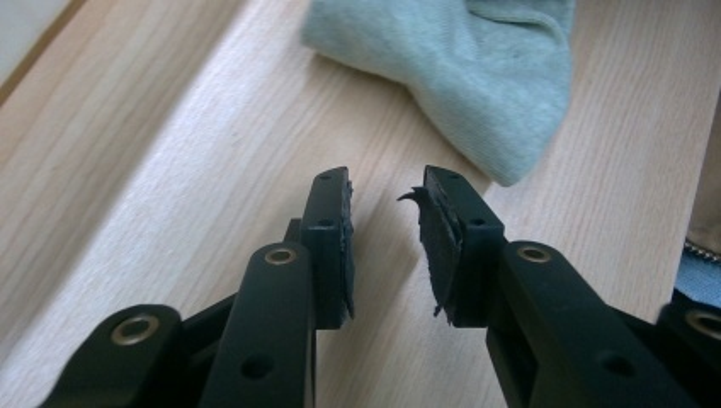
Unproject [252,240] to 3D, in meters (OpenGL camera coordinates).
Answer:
(-0.032, -0.011, -0.109)

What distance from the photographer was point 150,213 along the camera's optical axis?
107mm

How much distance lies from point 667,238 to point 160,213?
0.553ft

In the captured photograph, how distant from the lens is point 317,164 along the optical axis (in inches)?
4.60

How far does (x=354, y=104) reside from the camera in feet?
0.403

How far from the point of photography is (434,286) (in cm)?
9.0

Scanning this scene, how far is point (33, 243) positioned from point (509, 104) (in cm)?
14.0

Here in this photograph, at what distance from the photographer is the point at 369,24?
0.106 m

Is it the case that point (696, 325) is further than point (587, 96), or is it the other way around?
point (587, 96)

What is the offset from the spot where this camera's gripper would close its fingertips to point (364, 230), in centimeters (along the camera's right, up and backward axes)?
(-0.8, -0.1, -0.1)

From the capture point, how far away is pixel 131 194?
4.22 inches

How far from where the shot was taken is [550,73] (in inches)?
4.58

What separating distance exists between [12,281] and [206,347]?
74 millimetres

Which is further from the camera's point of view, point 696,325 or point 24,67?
point 24,67

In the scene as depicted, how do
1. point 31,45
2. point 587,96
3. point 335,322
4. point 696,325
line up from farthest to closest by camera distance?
1. point 587,96
2. point 31,45
3. point 335,322
4. point 696,325

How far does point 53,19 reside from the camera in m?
0.110

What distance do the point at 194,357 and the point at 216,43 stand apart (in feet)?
0.327

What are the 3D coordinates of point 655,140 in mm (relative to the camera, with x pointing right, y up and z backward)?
(110, 24, -137)

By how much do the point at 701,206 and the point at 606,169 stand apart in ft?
0.336

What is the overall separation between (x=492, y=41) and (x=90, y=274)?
0.458 feet

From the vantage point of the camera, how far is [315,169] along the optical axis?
0.117 m

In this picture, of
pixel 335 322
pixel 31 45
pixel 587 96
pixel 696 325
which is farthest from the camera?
pixel 587 96

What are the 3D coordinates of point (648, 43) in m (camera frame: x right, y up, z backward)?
(0.115, 0.064, -0.146)

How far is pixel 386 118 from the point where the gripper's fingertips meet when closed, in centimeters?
3.7

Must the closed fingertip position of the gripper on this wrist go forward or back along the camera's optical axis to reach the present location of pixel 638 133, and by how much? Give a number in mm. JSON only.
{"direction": "forward", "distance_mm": 23}

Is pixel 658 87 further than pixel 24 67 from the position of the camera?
Yes

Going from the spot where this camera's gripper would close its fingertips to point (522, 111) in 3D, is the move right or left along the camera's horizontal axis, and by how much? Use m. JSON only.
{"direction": "right", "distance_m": 0.038}
